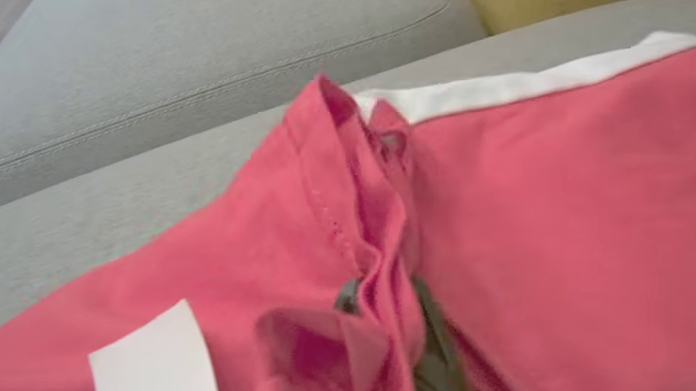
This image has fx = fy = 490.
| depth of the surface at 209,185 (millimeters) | 239 |
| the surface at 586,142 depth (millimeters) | 142 |
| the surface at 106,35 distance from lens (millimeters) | 508 |
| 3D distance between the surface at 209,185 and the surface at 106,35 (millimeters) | 352 |
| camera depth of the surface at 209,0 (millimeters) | 506 |
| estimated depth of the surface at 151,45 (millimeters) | 471 |
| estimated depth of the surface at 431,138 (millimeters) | 159 |
